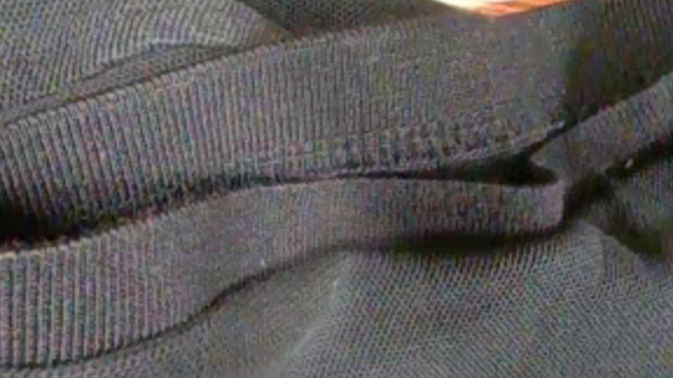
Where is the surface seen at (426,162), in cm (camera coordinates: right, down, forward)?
(1.5, -0.4, 13.2)

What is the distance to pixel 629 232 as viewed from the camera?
15.4 cm

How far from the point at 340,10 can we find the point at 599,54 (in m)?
0.049

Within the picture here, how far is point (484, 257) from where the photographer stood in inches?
5.45

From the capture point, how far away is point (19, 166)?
0.099 m

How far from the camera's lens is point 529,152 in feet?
0.468

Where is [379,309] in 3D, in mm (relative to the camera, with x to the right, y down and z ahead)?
(7, 21, 130)

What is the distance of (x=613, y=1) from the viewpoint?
0.142m

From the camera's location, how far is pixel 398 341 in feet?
0.440

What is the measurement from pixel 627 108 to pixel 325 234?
0.216 feet

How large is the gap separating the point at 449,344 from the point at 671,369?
52 millimetres

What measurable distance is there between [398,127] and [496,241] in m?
0.030

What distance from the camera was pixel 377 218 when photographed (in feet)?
0.421

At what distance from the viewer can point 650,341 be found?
0.513ft

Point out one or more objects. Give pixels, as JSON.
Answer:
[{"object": "collar", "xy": [335, 145]}]
